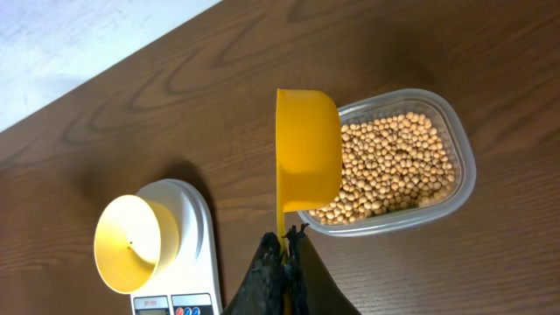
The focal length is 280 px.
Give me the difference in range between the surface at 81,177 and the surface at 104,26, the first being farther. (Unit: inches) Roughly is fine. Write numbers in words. three inches
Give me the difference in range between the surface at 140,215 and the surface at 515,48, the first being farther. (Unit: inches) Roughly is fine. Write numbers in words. four inches
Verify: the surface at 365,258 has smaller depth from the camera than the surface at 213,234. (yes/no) yes
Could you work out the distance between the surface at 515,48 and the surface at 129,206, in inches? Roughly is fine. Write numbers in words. nineteen inches
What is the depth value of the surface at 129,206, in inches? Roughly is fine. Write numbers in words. fifteen inches
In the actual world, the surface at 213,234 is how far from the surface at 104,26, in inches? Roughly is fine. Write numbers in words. fifteen inches
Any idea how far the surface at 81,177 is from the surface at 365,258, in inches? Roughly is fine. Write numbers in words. twenty-one inches
